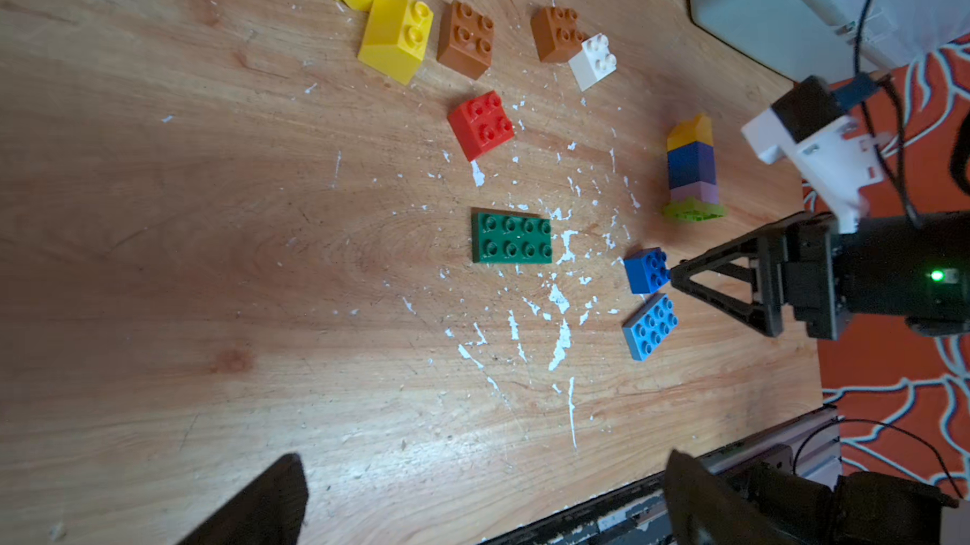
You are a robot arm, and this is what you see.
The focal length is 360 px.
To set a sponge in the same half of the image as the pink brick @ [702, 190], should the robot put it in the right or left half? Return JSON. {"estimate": "right"}
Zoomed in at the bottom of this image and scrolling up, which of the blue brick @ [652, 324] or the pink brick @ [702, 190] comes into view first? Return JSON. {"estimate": "the blue brick"}
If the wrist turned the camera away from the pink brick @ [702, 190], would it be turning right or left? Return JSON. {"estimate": "left"}
